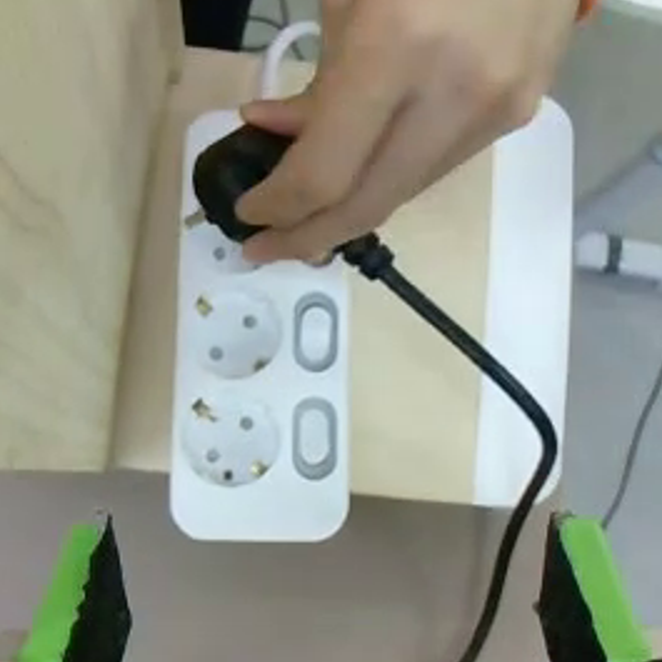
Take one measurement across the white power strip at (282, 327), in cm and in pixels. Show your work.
Real size ≈ 6.7 cm
Edge pixels: (178, 327), (348, 327)
Size in the image = 348 - 178 = 170 px
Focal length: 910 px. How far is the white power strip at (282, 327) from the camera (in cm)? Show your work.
Depth = focal length * real size / size in the image = 910 * 6.7 / 170 = 35.9 cm
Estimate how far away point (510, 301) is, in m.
0.41
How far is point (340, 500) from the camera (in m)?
0.34
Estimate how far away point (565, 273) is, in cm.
41.2
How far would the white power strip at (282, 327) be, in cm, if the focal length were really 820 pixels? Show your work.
Depth = focal length * real size / size in the image = 820 * 6.7 / 170 = 32.3 cm
